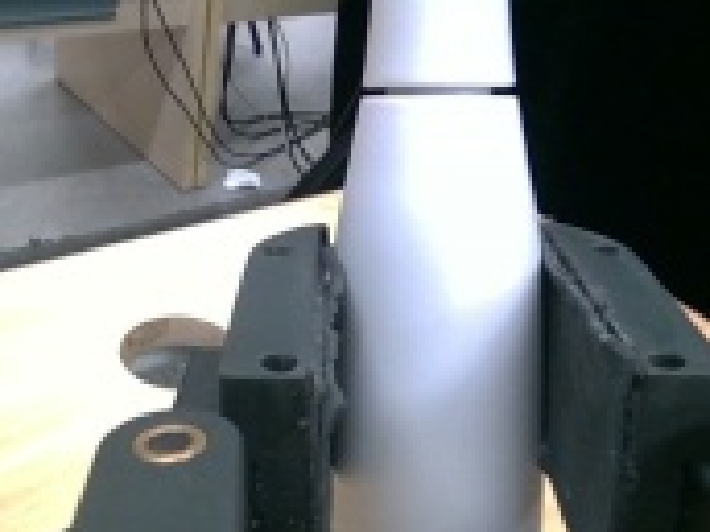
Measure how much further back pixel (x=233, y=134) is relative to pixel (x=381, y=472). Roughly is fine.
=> 1.7 m
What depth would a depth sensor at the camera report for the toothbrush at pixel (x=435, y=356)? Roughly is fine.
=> 0.1 m
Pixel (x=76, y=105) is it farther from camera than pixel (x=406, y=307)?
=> yes
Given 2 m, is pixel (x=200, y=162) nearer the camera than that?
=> yes
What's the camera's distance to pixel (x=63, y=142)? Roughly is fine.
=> 1.8 m
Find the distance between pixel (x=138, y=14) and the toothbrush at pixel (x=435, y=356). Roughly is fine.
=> 1.4 m
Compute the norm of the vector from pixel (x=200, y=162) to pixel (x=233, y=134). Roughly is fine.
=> 0.2 m
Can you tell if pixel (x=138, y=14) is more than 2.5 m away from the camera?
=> no
